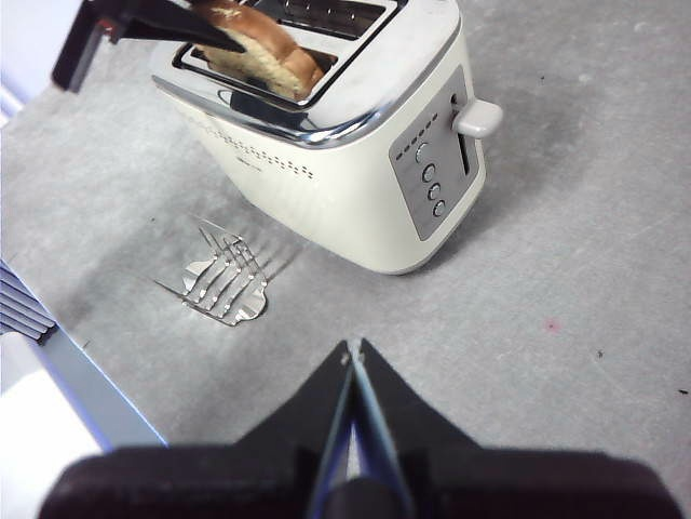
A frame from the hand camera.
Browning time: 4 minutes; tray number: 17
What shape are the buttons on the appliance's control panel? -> The buttons are round.
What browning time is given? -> 4 minutes
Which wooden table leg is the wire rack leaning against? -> None; it stands on the grey surface.
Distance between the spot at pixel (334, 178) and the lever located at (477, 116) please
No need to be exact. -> Approx. 11 cm
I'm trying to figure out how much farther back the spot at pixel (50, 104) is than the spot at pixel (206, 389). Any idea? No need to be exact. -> Approx. 36 cm
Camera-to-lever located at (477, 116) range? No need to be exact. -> Approx. 33 cm
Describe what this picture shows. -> A gripper's view of a grey surface with a cream toaster, a piece of bread at its slot and a small metal wire rack nearby.
